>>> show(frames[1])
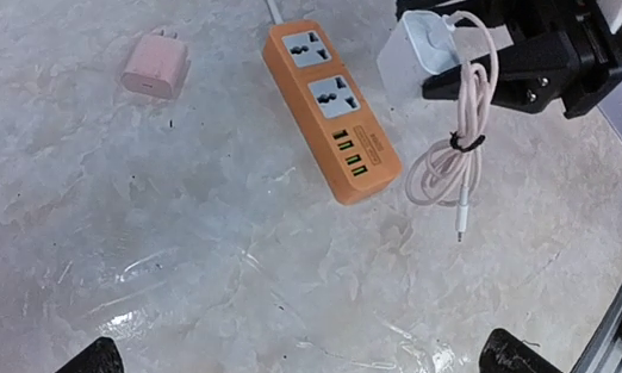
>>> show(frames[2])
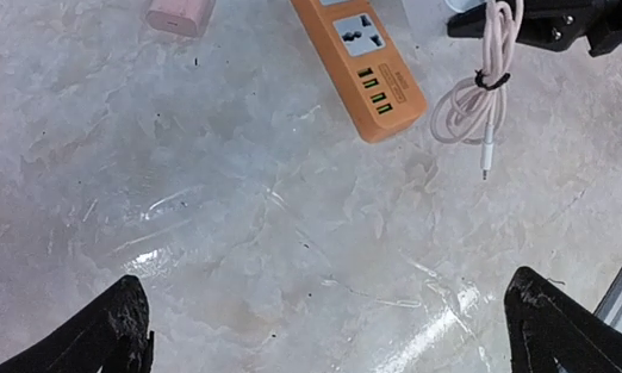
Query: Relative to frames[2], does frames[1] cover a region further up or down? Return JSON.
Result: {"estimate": "up"}
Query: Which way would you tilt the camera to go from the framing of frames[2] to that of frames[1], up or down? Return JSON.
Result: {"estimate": "up"}
